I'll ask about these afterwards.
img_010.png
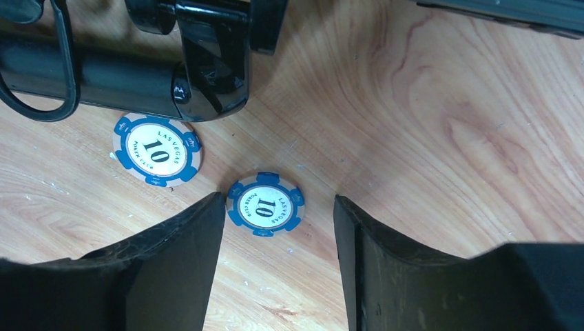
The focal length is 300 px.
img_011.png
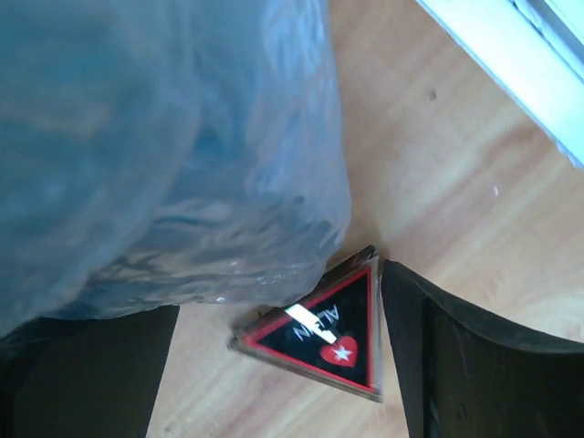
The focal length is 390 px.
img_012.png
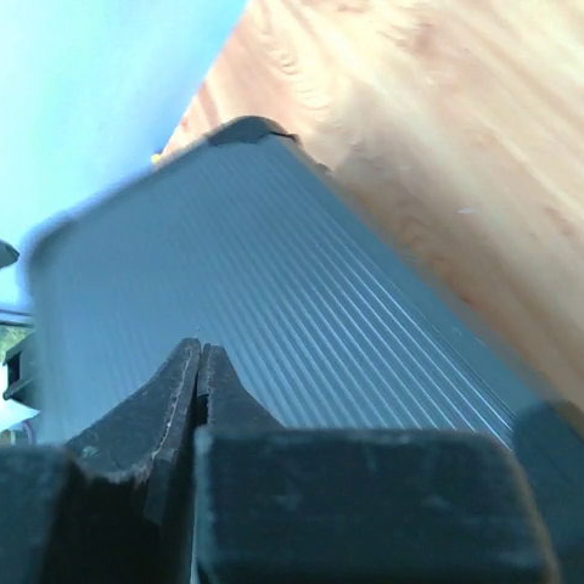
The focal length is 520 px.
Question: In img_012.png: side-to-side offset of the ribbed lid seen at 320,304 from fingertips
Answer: For the ribbed lid seen at 320,304: 0.058 m to the right.

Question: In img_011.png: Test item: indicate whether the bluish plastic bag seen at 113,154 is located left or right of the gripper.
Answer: Left, judging by the image.

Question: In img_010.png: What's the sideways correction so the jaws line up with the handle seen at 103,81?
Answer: Roughly 0.056 m to the left.

